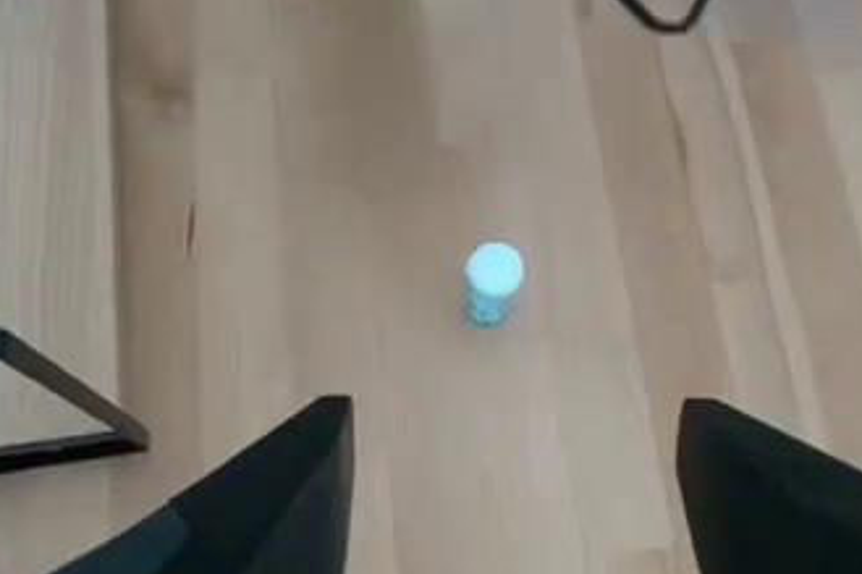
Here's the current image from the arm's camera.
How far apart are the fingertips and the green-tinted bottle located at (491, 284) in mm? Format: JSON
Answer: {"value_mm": 300}
